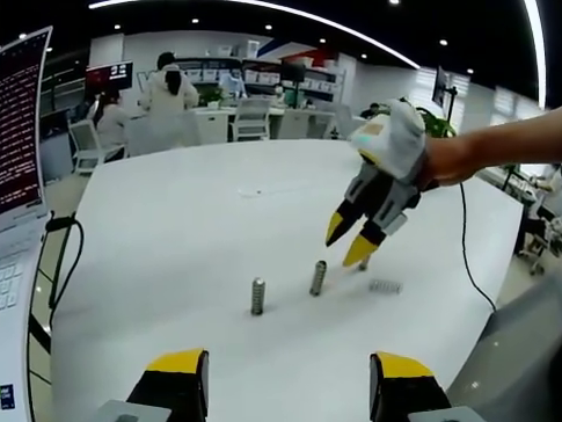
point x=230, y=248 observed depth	423 mm
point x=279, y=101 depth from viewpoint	4288 mm
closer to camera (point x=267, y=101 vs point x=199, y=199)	Point x=199, y=199
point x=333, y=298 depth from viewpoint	336 mm
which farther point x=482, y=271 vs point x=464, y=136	Point x=482, y=271
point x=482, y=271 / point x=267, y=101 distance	3147 mm
